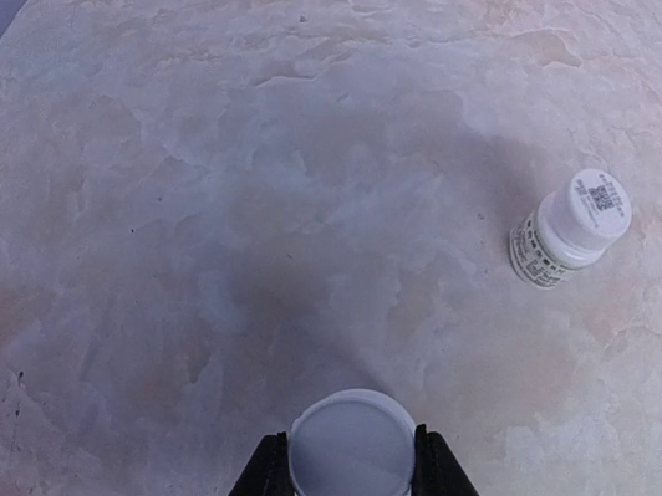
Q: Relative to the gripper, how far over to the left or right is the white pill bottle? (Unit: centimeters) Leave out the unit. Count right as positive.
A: +7.2
